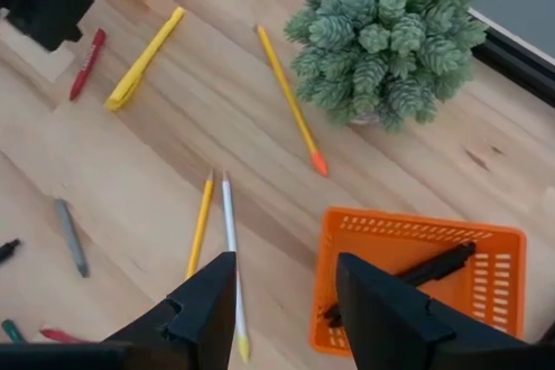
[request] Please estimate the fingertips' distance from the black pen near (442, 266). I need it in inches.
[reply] Approx. 10.4 inches.
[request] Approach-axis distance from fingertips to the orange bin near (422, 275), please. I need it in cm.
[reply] Approx. 18.3 centimetres.
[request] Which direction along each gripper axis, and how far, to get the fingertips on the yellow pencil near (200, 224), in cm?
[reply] 6.6 centimetres to the left; 8.9 centimetres down; 23.3 centimetres forward.
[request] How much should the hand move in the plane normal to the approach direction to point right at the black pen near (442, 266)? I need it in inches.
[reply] 6.0 inches to the right; 4.3 inches down.
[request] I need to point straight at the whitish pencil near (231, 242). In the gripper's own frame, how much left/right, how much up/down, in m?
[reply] 0.035 metres to the left; 0.103 metres down.
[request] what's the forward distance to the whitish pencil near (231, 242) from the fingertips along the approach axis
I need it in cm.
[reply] Approx. 22.1 centimetres.
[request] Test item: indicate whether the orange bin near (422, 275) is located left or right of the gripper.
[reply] Right.
